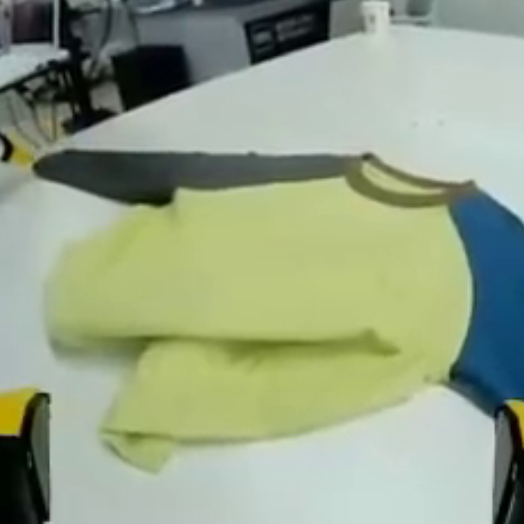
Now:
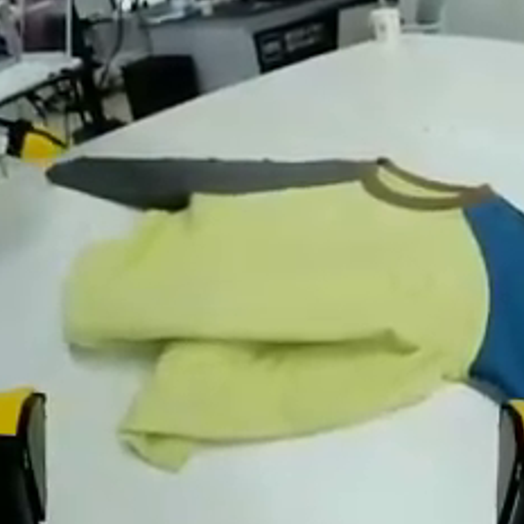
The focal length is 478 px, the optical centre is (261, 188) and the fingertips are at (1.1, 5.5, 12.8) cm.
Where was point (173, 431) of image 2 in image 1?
[153, 431]
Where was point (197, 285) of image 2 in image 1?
[182, 282]
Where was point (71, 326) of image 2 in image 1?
[54, 323]
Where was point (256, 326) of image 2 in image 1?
[240, 325]
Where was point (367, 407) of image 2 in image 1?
[347, 408]
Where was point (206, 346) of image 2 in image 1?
[187, 345]
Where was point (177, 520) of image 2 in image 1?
[164, 519]
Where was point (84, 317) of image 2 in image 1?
[68, 314]
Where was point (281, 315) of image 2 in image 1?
[265, 313]
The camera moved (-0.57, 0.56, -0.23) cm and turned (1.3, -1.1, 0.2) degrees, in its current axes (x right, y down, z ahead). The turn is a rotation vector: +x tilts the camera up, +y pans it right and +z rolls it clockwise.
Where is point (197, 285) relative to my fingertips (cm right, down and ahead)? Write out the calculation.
Match in image 1: (182, 282)
Lens distortion: small
Without the rotation = (182, 282) rotated by (-1.3, 1.1, -0.2) degrees = (191, 293)
Parallax in y = 293 − 285 = 8 px, too small to triangulate
Estimated depth ≈ 35.5 cm
Right of the camera ≈ -4.9 cm
Down from the camera ≈ 7.4 cm
From the fingertips = (right, down, depth) − fingertips = (-4.9, 7.4, 35.5) − (1.1, 5.5, 12.8) = (-6.0, 1.9, 22.7) cm
Would the fingertips close on that exact spot? no
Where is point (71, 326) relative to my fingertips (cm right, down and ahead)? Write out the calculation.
Match in image 1: (54, 323)
Lens distortion: too large to triangulate
Estimated depth ≈ 31.4 cm
Right of the camera ≈ -13.7 cm
Down from the camera ≈ 9.9 cm
From the fingertips = (right, down, depth) − fingertips = (-13.7, 9.9, 31.4) − (1.1, 5.5, 12.8) = (-14.8, 4.4, 18.6) cm
Would the fingertips close on that exact spot? no
